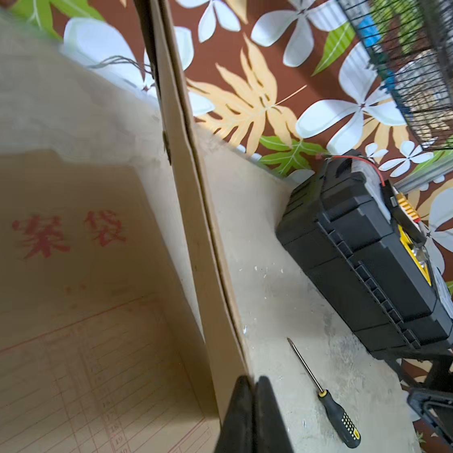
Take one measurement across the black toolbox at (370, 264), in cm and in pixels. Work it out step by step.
Real size ≈ 18.2 cm
Opposite edges: (323, 294), (404, 244)
Apparent size = √((404 − 323)² + (294 − 244)²) = 95 px
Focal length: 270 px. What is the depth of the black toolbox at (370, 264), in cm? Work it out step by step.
Depth = focal length × real size / apparent size = 270 × 18.2 / 95 = 51.7 cm
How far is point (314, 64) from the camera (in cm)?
46.4
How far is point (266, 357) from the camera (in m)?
0.394
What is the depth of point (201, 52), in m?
0.419
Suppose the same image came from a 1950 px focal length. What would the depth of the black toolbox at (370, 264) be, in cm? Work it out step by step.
Depth = focal length × real size / apparent size = 1950 × 18.2 / 95 = 373.6 cm
